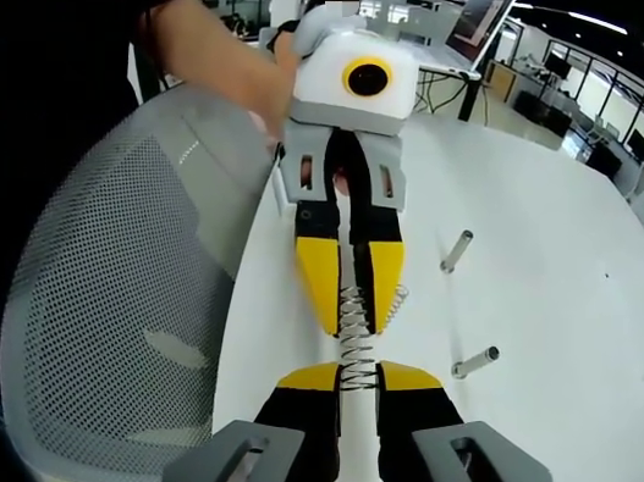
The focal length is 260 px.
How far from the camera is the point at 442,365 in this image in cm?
19.0

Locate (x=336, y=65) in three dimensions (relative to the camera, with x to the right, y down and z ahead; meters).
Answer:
(0.005, -0.092, 0.113)

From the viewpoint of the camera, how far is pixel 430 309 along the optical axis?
0.745ft

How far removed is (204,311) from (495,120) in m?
4.08

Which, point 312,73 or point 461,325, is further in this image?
point 461,325

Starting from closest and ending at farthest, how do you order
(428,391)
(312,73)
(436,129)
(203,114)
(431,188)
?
1. (428,391)
2. (312,73)
3. (203,114)
4. (431,188)
5. (436,129)

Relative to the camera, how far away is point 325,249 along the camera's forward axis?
5.49 inches

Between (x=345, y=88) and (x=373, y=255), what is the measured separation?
0.09m

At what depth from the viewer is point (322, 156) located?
5.92 inches

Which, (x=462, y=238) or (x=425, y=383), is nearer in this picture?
(x=425, y=383)

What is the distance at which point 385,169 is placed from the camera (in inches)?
6.13

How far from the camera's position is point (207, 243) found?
0.26m

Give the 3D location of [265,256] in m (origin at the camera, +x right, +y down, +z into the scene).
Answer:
(-0.059, 0.016, 0.268)

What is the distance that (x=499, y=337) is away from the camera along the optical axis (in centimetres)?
20.2

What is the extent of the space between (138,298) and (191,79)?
237 millimetres

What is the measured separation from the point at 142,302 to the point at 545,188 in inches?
26.71

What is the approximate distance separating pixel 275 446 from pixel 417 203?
0.33 m

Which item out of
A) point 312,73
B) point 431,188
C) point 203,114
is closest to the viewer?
point 312,73

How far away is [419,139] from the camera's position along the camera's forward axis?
45.5 centimetres

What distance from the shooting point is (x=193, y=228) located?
0.24m

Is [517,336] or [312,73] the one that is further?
[517,336]

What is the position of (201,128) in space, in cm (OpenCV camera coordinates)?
(-14.6, -13.2, 26.3)

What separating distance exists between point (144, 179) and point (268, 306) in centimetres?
16.6
